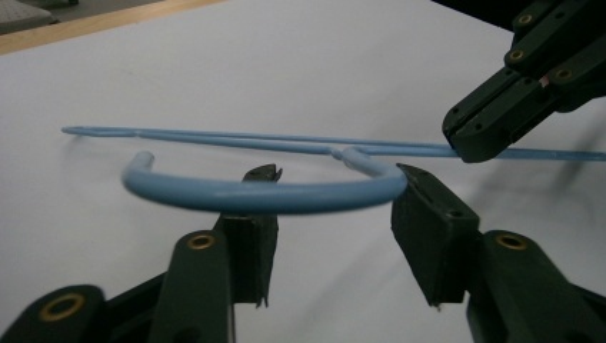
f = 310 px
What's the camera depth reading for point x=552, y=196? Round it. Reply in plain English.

I'd estimate 9 in.

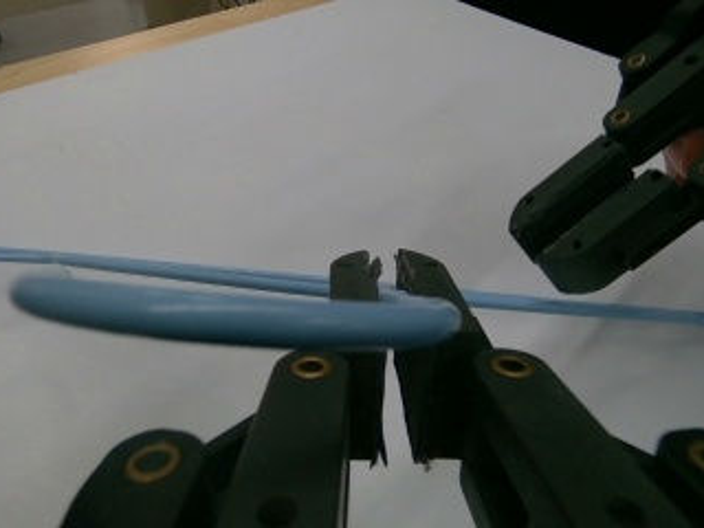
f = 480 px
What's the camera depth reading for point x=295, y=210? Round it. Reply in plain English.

I'd estimate 11 in.

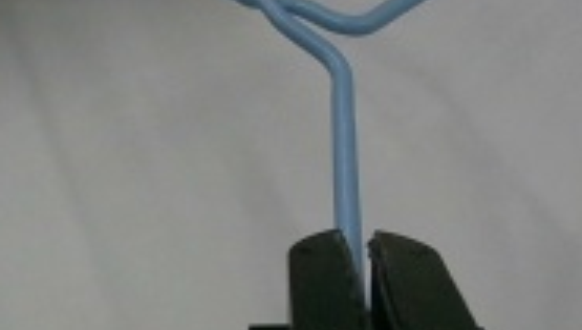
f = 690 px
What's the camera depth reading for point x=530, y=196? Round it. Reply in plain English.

I'd estimate 7 in.

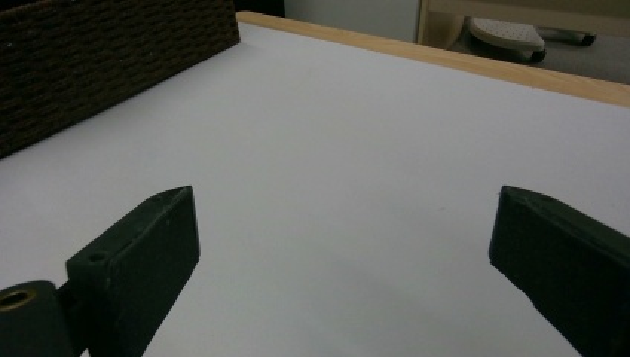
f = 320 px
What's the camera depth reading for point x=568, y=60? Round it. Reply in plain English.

I'd estimate 60 in.

